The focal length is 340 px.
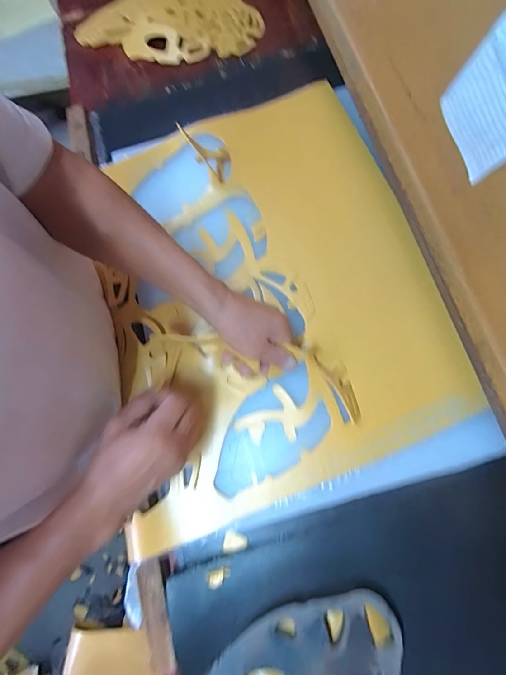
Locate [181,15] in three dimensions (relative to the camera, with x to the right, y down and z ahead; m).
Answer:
(-0.138, -0.622, 0.606)

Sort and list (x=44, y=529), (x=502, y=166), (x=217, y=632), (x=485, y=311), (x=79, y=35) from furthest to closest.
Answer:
(x=79, y=35) > (x=217, y=632) > (x=485, y=311) > (x=44, y=529) > (x=502, y=166)

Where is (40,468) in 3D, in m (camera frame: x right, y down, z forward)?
(-0.181, 0.109, 0.311)

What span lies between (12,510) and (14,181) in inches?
10.84

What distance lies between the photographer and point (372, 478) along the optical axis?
433mm

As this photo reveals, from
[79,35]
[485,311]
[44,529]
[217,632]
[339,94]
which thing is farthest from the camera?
[79,35]

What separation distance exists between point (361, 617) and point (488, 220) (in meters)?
0.464

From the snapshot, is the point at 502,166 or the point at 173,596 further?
the point at 173,596

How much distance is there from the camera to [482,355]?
0.397m

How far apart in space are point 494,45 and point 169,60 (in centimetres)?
61.1

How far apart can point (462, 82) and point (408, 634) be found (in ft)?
2.103

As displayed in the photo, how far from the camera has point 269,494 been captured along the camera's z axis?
443 millimetres

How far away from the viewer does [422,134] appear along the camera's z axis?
0.405 m

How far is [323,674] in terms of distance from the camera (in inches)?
16.14

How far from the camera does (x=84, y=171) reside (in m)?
0.328

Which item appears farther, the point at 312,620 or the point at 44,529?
the point at 312,620

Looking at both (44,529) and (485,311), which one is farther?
(485,311)

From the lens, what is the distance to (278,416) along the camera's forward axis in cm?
45.1

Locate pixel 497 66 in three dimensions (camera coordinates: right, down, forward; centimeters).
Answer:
(19.9, -22.1, 24.9)

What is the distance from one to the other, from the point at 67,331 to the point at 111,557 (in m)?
1.253

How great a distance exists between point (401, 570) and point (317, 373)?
293 millimetres

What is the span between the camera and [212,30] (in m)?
0.618

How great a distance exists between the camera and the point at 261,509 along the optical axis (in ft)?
1.452
